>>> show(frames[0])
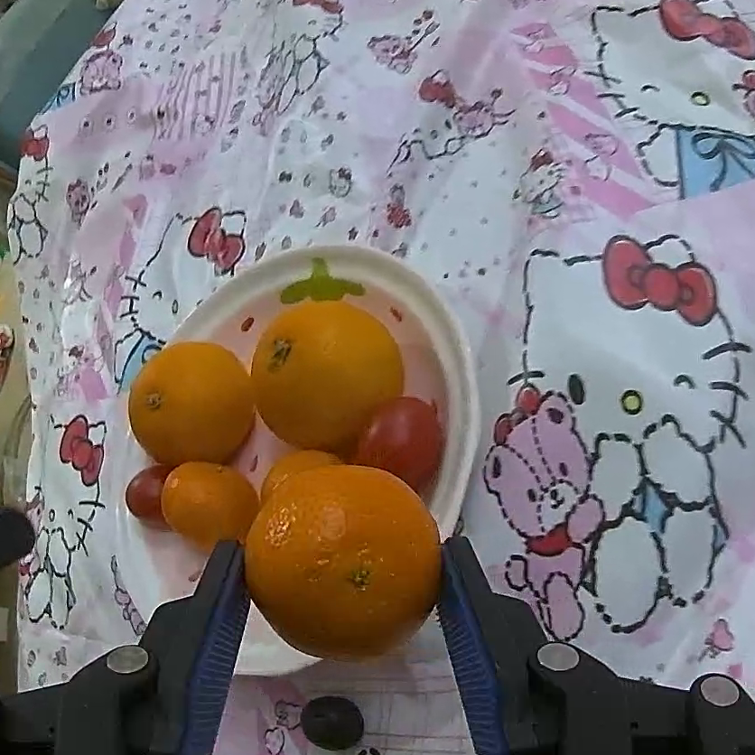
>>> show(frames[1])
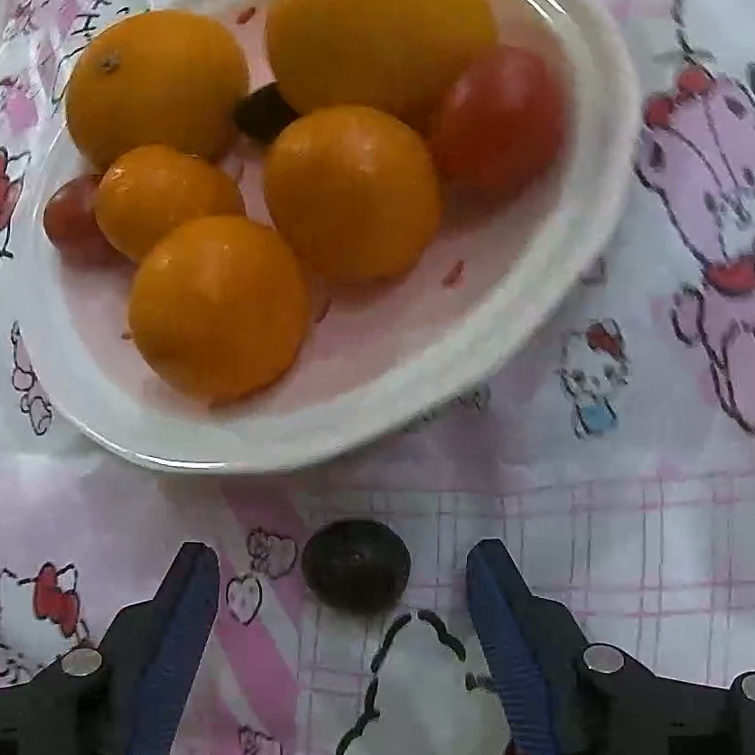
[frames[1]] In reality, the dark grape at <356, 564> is 2.5 centimetres wide.
